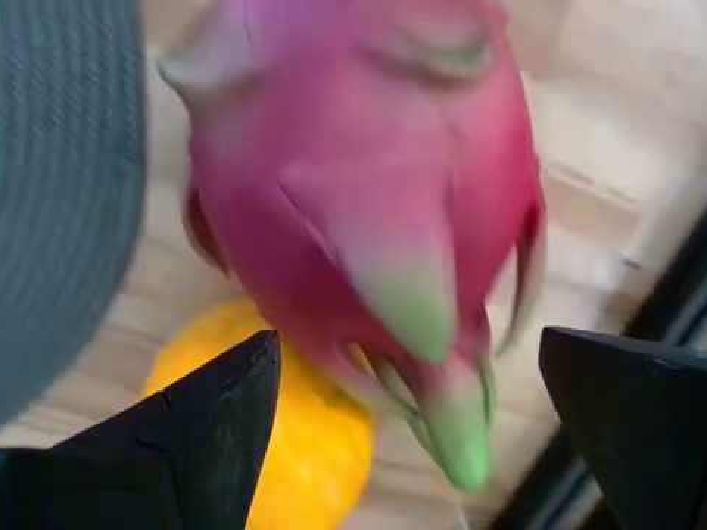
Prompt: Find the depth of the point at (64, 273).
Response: Roughly 17.7cm from the viewpoint.

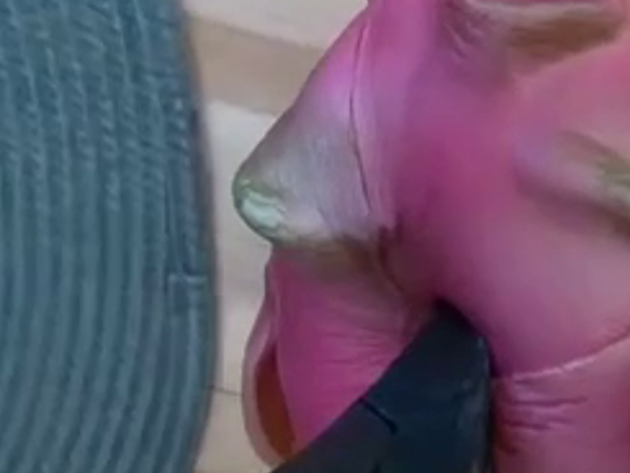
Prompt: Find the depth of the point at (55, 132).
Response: Roughly 19.5cm from the viewpoint.

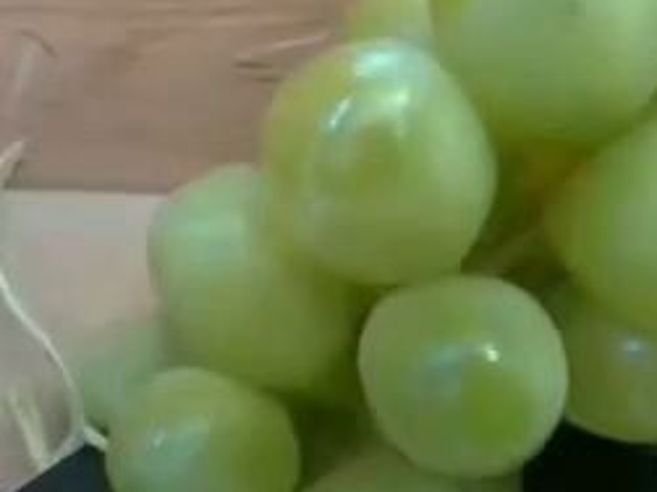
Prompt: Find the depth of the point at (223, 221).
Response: Roughly 8.0cm from the viewpoint.

